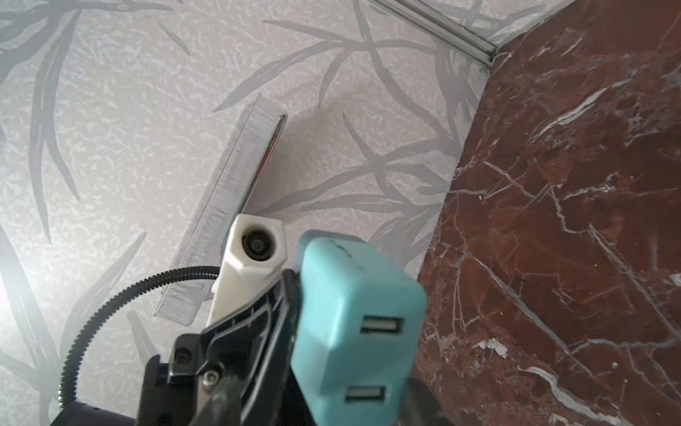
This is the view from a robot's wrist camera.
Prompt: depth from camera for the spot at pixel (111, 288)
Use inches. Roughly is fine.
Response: Approximately 23 inches

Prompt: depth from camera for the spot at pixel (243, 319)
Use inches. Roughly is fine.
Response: Approximately 6 inches

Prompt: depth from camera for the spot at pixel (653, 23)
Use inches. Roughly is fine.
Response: Approximately 15 inches

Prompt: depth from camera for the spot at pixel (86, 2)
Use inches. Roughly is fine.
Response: Approximately 22 inches

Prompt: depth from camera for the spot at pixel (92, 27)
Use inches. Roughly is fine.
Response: Approximately 23 inches

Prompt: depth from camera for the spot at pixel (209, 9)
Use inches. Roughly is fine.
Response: Approximately 25 inches

